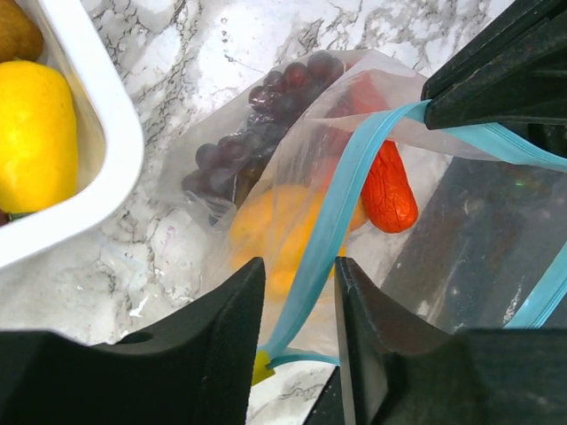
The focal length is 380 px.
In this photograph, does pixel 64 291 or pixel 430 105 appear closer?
pixel 430 105

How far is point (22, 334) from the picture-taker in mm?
36

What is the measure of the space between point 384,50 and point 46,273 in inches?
14.81

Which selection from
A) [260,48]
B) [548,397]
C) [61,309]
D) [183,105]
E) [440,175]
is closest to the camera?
[548,397]

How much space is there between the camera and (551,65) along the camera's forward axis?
0.116m

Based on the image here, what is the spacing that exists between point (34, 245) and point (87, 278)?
148 millimetres

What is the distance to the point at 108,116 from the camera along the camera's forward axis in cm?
18.1

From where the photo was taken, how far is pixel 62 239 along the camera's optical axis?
17.1 cm

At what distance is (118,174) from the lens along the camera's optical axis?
17.8 cm

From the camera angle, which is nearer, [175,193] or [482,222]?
[175,193]

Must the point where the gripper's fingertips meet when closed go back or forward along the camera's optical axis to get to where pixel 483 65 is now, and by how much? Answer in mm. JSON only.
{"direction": "back", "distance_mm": 27}

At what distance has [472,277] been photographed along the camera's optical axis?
41.1 centimetres

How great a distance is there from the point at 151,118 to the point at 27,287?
15.6 centimetres

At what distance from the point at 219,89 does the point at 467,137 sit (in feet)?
0.806

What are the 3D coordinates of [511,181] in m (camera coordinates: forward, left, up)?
(0.440, -0.276, 0.038)

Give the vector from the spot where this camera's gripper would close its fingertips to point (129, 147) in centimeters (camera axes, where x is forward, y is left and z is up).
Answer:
(3.2, 7.6, 5.0)

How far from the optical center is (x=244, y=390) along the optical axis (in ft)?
0.367

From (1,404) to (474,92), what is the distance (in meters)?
0.138

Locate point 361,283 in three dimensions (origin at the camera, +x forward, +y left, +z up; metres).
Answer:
(0.110, -0.023, -0.021)

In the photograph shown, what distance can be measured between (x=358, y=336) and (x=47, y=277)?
0.921 ft

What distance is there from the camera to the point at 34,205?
252 mm

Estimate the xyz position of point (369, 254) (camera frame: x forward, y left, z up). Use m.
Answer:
(0.378, -0.087, -0.042)

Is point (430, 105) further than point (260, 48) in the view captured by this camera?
No

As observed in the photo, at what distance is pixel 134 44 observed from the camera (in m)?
0.331

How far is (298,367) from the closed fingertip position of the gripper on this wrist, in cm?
22.9

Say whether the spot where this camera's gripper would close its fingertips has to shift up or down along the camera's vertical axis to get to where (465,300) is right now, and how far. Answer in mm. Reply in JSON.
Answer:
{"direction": "down", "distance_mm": 77}

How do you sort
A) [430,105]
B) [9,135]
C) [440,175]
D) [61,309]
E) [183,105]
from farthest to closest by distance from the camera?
[440,175], [183,105], [61,309], [9,135], [430,105]
